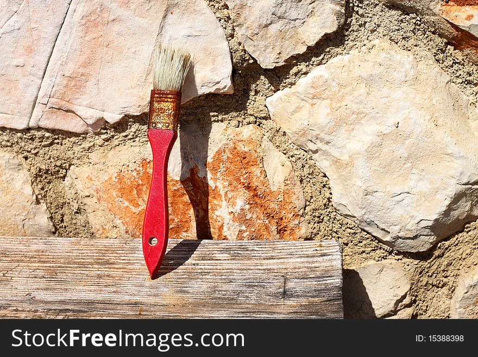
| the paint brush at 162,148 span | 7.6 inches |
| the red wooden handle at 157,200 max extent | 4.8 inches |
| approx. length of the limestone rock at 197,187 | 8.2 inches |
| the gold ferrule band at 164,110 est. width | 1.0 inches |
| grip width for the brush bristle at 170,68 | 1.1 inches |
